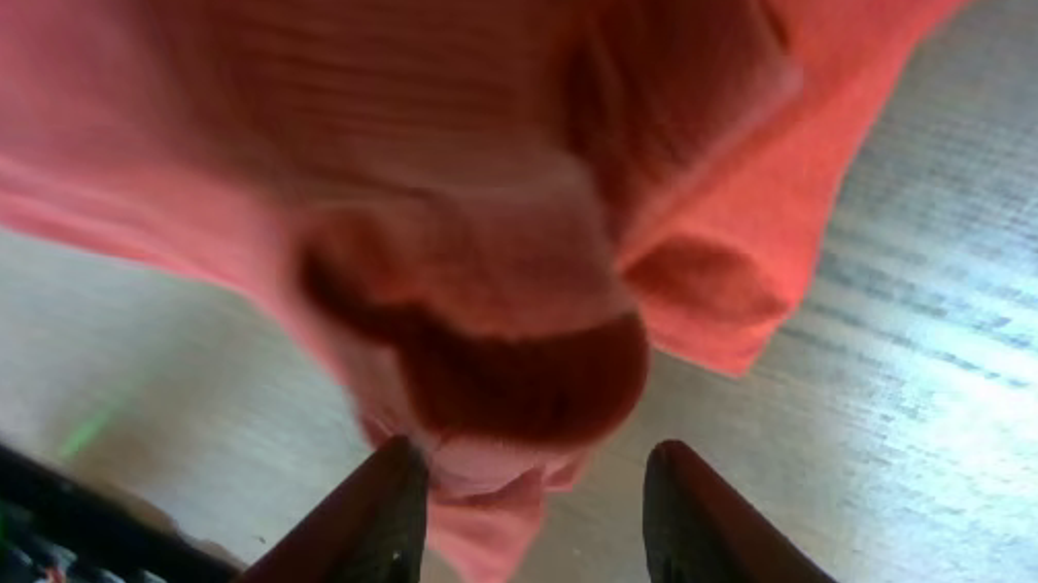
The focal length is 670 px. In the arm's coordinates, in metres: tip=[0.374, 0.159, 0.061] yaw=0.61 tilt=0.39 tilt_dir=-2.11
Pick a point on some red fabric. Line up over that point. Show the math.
Red fabric: pixel (412, 106)
Going straight down, the gripper lands at: (611, 296)
Error right in the picture ≈ -0.041 m
Error up in the picture ≈ 0.031 m
Picture right, in the arm's axes = (cos(yaw), sin(yaw)) = (cos(0.61), sin(0.61)) = (0.820, 0.573)
Picture up, in the arm's axes = (-sin(yaw), cos(yaw)) = (-0.573, 0.820)
Move = error right · picture right + error up · picture up = -0.041 · (0.820, 0.573) + 0.031 · (-0.573, 0.820) = (-0.051, 0.002) m
Goal = tip + move = (0.374, 0.159) + (-0.051, 0.002) = (0.323, 0.161) m
Distance to move = √((-0.051)² + 0.002²) = 0.051 m
Lined up before moving (within 0.02 m)? 0.051 ≥ 0.02, so no
